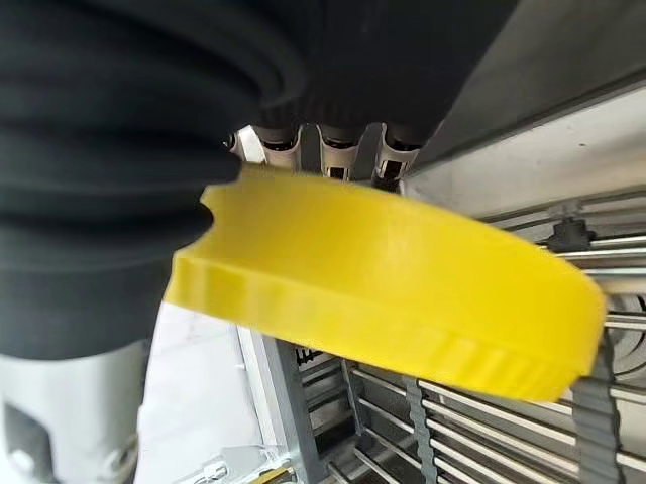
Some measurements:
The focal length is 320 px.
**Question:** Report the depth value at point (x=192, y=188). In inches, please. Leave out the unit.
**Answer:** 2.2

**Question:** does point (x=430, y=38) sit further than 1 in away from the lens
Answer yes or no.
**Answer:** Yes

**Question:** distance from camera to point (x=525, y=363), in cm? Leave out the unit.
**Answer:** 9.6

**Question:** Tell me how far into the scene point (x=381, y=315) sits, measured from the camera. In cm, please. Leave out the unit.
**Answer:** 9.5

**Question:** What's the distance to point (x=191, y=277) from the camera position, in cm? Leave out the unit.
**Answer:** 10.2

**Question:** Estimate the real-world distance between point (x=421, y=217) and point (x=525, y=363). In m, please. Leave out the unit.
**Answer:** 0.055

